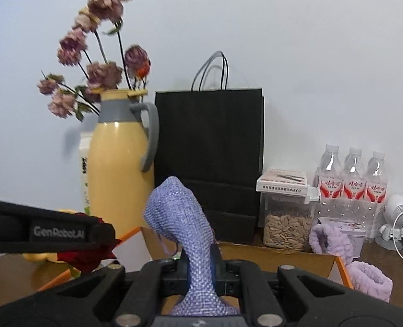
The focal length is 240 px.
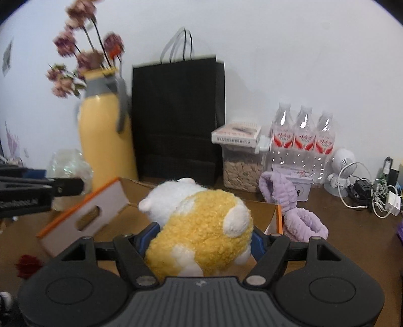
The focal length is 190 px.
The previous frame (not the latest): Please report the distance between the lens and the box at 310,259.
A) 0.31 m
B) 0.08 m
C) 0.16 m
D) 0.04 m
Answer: A) 0.31 m
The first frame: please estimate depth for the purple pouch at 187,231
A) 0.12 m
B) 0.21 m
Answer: A) 0.12 m
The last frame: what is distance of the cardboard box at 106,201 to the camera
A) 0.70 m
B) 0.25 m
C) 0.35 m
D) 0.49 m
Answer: C) 0.35 m
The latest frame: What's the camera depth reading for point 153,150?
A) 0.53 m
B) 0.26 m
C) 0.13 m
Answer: A) 0.53 m
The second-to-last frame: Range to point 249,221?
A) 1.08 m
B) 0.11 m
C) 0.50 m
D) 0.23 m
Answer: C) 0.50 m
